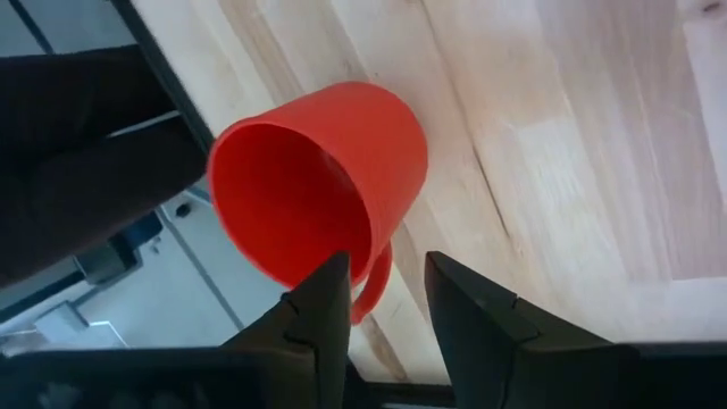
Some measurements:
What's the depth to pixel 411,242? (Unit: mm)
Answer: 257 millimetres
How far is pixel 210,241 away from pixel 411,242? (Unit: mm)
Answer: 1716 millimetres
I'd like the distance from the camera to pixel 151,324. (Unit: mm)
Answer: 2592 millimetres
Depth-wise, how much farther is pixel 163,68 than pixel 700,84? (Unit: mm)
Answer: 131 millimetres
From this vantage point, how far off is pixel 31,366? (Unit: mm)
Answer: 33 millimetres
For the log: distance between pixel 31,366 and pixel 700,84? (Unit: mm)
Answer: 217 millimetres
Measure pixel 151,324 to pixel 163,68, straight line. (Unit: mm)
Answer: 2829 millimetres
